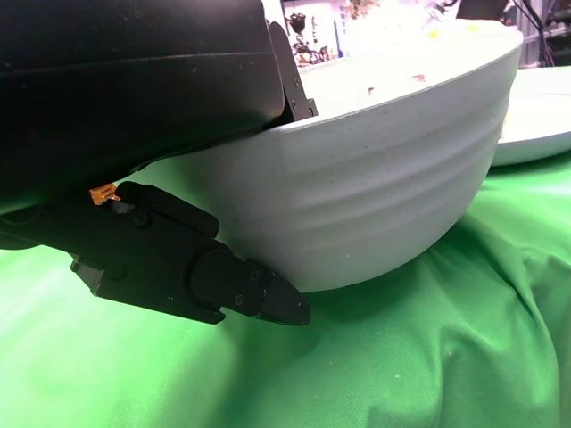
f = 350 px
What's the camera's distance to the outer wall at <374, 188>? I need it in millimeters. A rough figure will do. Reply in plain English.
Depth: 119 mm.
Distance from camera to the surface at <392, 122>: does it exceed 75 mm?
yes
Estimate how far the outer wall at <374, 188> lies from the surface at <538, 108> in the physical scene. I need it in millimeters. A rough figure will do. Reply in plain English.
Looks like 349 mm.
How long would a straight line from the surface at <127, 415> to the surface at <489, 287> be? I need it in millimeters. A rough figure will do. Reply in plain English.
I'd say 164 mm.
Which is the more distant of the surface at <127, 415> and the surface at <442, 268>? Reply in plain English.
The surface at <442, 268> is farther.
Camera distance of the surface at <538, 108>? I need it in millimeters. A rough figure will do. Reply in plain English.
Close to 361 mm.
